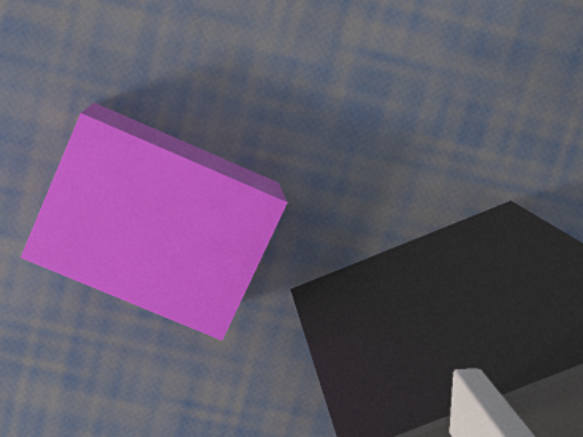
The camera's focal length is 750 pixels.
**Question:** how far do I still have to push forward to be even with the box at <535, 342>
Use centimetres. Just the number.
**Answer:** 1.3

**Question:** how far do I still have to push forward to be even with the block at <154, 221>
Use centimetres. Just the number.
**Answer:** 6.2

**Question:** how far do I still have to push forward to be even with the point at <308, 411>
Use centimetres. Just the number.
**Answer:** 8.4

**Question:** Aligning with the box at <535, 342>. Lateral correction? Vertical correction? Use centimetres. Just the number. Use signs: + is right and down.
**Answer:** (+7.2, -0.3)

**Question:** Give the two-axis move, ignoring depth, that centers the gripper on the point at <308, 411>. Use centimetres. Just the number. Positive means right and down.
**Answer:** (+4.1, +4.9)

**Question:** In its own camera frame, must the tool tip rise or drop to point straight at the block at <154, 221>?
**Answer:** up

